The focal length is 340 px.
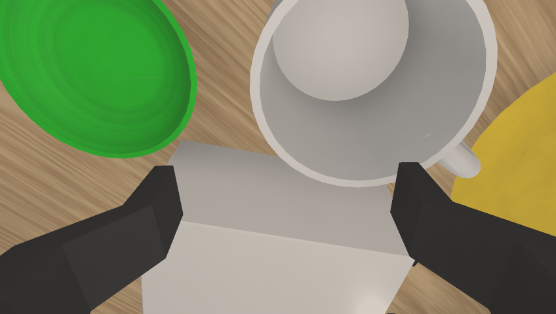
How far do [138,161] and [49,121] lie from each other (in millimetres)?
53

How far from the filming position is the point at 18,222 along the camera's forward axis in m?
0.246

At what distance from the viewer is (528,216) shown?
0.721 ft

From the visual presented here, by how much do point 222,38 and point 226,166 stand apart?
68 mm

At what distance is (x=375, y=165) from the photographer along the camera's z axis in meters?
0.125

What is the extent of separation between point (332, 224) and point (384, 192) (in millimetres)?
49

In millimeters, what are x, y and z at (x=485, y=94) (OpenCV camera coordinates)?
(62, -19, 101)

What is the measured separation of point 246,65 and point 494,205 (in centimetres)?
17.5

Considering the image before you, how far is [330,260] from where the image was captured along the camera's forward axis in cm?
15.5

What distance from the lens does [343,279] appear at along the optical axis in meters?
0.161

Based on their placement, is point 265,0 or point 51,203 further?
point 51,203

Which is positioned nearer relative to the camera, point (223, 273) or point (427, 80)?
point (427, 80)

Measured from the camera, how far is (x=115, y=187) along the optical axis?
0.741ft

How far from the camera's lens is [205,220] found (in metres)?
0.150

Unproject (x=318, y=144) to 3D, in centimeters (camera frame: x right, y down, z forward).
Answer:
(1.7, -0.5, 13.7)

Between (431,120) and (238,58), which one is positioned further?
(238,58)

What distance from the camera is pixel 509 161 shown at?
0.196 metres
